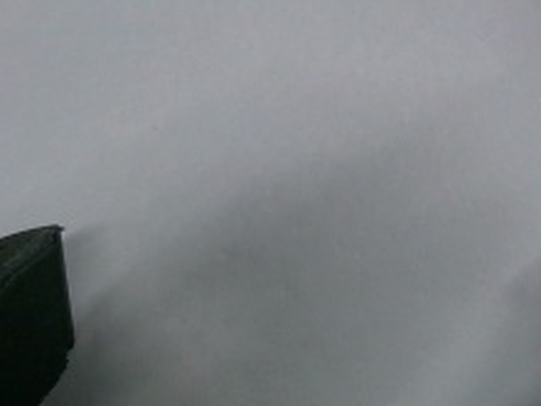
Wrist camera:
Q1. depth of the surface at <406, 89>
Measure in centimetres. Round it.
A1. Approximately 13 cm.

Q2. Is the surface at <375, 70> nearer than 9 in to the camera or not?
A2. Yep.

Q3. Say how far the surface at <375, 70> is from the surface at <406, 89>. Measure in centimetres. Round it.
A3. Approximately 1 cm.

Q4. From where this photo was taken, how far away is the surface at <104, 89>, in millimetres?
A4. Approximately 133 mm.

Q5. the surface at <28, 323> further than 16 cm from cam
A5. Nope.

